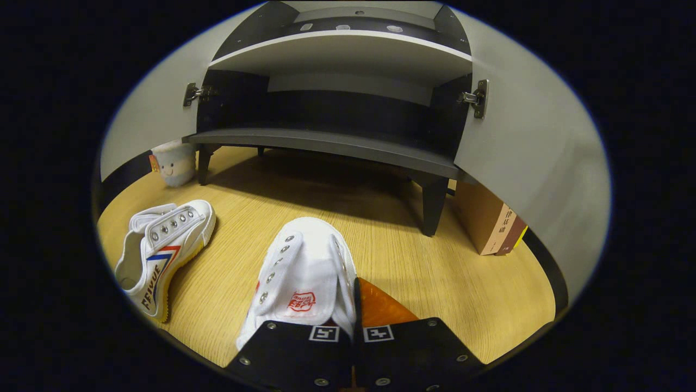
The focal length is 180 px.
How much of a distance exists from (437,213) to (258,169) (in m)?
0.382

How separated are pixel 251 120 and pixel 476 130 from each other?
1.617 ft

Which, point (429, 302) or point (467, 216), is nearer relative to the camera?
point (429, 302)

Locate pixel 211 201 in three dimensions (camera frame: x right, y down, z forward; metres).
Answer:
(-0.241, 0.002, 0.233)

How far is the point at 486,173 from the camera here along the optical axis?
0.376ft

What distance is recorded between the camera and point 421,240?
0.221 meters

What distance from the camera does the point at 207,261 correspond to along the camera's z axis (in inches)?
5.30

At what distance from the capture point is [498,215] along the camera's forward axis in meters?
0.165

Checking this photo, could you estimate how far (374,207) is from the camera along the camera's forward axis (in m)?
0.285

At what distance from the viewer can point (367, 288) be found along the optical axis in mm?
115

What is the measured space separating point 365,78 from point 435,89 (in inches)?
6.96

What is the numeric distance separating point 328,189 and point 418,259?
207mm

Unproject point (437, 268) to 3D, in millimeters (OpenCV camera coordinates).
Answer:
(108, 94, 177)

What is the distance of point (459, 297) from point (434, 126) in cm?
35.6

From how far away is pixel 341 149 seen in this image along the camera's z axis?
187 mm

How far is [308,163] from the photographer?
43.2 cm

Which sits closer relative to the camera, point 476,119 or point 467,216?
point 476,119

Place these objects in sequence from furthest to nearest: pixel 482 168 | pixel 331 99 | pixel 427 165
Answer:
pixel 331 99 → pixel 427 165 → pixel 482 168

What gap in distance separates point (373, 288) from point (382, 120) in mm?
414

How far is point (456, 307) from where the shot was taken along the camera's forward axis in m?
0.123

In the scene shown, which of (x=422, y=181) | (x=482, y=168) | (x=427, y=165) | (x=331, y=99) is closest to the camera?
(x=482, y=168)

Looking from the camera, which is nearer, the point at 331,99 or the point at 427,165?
the point at 427,165

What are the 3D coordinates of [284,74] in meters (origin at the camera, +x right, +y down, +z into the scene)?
(-0.184, -0.401, 0.341)
